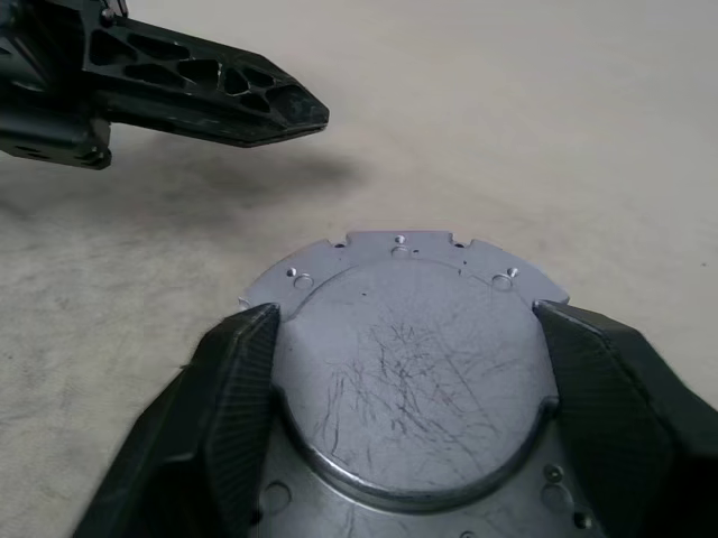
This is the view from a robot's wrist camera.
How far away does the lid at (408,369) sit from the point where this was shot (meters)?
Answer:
0.09 m.
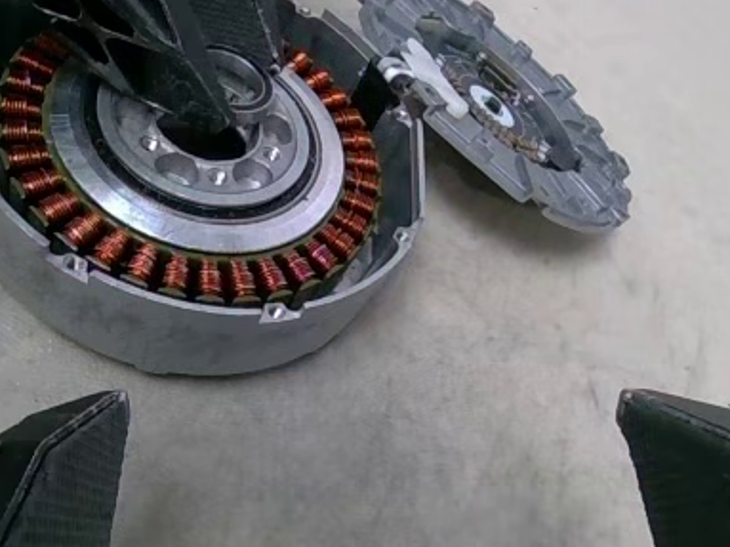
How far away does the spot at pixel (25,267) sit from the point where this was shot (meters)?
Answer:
0.11 m.
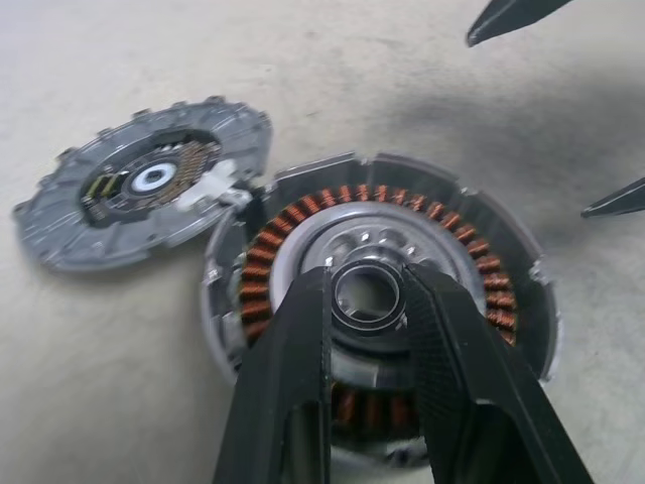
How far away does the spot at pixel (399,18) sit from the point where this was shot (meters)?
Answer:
0.24 m.
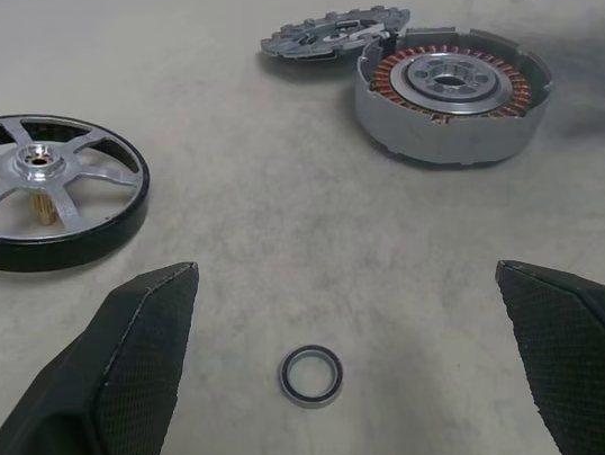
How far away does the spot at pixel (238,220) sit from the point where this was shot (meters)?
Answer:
0.17 m.
